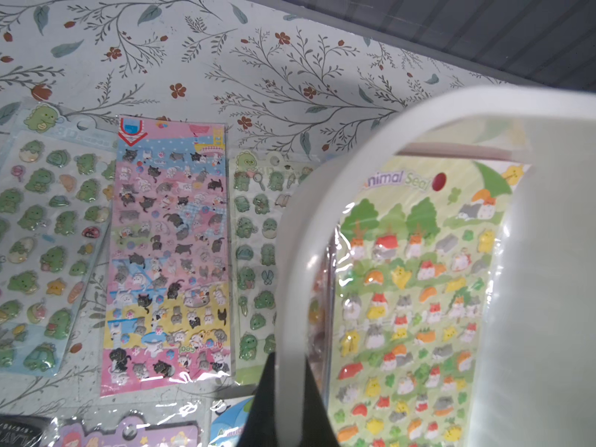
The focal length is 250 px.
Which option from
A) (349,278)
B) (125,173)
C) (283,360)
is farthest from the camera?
(125,173)

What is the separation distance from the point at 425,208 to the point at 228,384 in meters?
0.19

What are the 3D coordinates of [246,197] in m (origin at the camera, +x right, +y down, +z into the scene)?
(-0.051, -0.023, 0.244)

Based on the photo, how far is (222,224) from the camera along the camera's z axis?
23.0 cm

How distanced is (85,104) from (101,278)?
153mm

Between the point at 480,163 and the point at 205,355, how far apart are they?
219 mm

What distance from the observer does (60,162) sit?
0.669 ft

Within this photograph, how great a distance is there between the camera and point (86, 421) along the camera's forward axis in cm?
17.1

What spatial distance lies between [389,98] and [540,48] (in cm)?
28.8

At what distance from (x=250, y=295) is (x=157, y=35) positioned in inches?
10.82

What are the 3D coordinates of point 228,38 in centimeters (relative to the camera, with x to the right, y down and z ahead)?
(-8.1, -19.9, 28.4)

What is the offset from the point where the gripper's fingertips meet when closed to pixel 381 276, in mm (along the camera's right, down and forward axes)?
(42, -28, 18)

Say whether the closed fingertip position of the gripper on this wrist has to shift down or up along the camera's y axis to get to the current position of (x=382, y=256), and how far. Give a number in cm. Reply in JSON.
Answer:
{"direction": "up", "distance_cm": 3.7}

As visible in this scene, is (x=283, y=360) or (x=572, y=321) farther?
(x=572, y=321)

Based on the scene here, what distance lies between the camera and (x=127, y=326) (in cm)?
19.1

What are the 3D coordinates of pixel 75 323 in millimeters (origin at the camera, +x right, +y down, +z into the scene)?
(-171, 72, 183)

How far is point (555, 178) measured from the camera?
119 millimetres

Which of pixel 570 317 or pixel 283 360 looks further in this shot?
pixel 570 317

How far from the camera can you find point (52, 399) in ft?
0.55

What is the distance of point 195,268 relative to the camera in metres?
0.21

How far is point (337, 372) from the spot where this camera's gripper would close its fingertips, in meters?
0.03

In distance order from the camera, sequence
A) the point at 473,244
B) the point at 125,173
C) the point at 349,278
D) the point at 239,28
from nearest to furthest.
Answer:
the point at 349,278 < the point at 473,244 < the point at 125,173 < the point at 239,28

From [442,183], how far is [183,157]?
0.22 m

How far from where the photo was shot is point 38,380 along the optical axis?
16.9 centimetres

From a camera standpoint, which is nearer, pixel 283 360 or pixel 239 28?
pixel 283 360

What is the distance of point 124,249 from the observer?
0.20 m

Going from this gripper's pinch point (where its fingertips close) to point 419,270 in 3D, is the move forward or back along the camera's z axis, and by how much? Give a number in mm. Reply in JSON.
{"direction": "forward", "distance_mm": 25}
